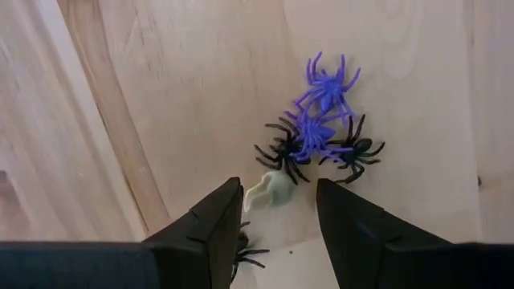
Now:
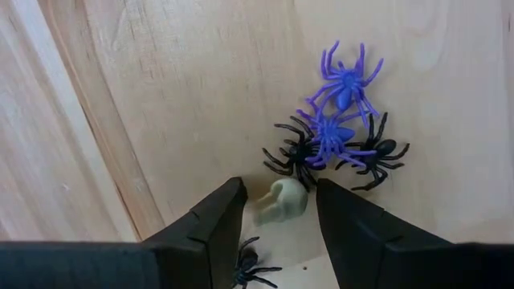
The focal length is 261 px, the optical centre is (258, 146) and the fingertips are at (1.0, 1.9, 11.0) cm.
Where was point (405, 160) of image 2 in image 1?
[381, 156]
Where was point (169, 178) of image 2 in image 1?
[171, 168]
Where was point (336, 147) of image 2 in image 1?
[318, 144]
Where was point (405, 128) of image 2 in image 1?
[381, 128]
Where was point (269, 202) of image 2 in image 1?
[258, 191]
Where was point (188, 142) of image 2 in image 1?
[189, 137]
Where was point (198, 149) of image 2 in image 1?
[198, 143]
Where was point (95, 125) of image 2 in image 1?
[107, 119]
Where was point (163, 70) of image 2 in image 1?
[168, 71]
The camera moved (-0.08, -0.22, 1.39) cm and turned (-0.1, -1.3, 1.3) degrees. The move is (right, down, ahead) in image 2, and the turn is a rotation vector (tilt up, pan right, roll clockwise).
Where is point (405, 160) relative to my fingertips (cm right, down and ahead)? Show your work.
Same point in image 1: (381, 156)
Lens distortion: small, but there's too little parallax to triangulate reliably
Estimated depth ≈ 11.3 cm
Right of the camera = (x − centre x) × depth ÷ focal length = (405 − 258) × 11.3 ÷ 261 = 6.4 cm
Down from the camera = (y − centre y) × depth ÷ focal length = (160 − 146) × 11.3 ÷ 261 = 0.6 cm
From the fingertips = (right, down, depth) − fingertips = (6.4, 0.6, 11.3) − (1.0, 1.9, 11.0) = (5.4, -1.3, 0.3) cm
If I closed now, would that point be between the fingertips? no
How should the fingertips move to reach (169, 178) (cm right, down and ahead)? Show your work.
Same point in image 1: (171, 168)
Lens distortion: small
Corrected for the turn = (171, 168) rotated by (0.1, 1.3, -1.3) degrees = (178, 169)
Parallax in x = 178 − 169 = 9 px, too small to triangulate
Estimated depth ≈ 10.1 cm
Right of the camera = (x − centre x) × depth ÷ focal length = (169 − 258) × 10.1 ÷ 261 = -3.4 cm
Down from the camera = (y − centre y) × depth ÷ focal length = (178 − 146) × 10.1 ÷ 261 = 1.2 cm
From the fingertips = (right, down, depth) − fingertips = (-3.4, 1.2, 10.1) − (1.0, 1.9, 11.0) = (-4.4, -0.7, -0.9) cm
If I closed now, would that point be between the fingertips? maybe
